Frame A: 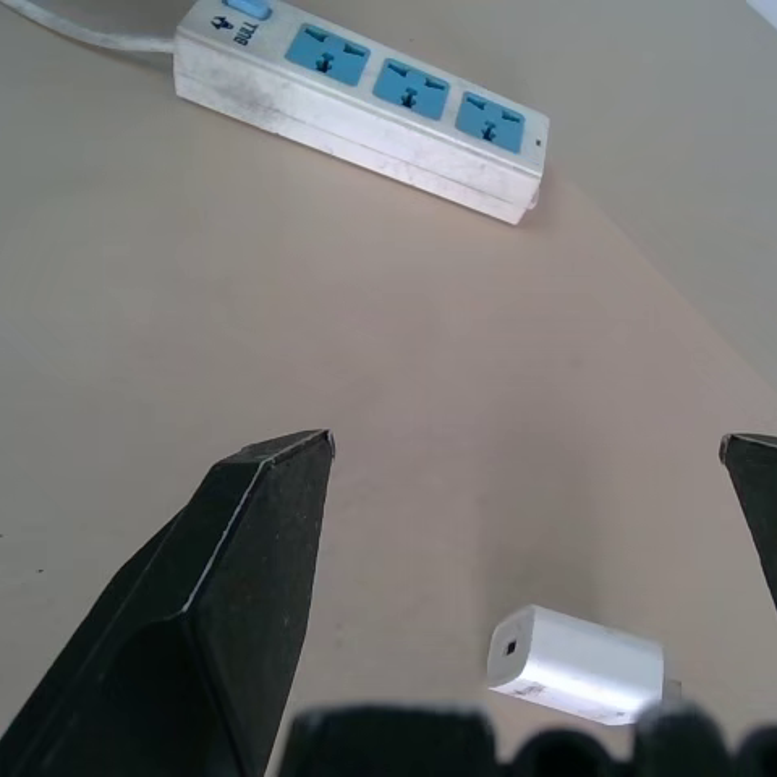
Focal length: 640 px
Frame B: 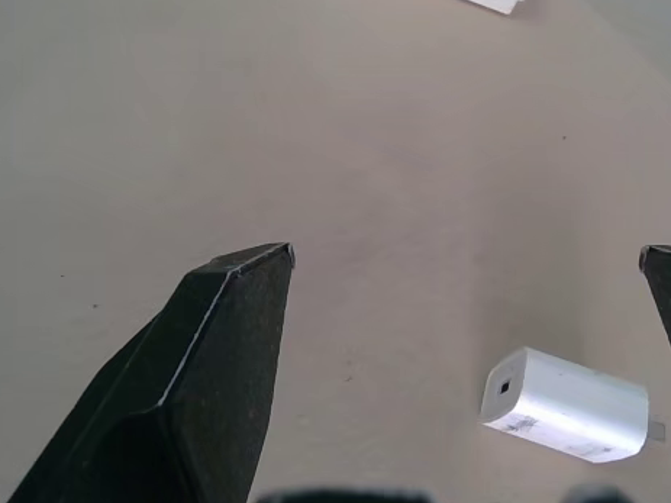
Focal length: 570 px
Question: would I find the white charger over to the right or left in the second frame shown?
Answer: Right

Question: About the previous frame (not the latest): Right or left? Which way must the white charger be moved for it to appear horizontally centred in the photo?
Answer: Left

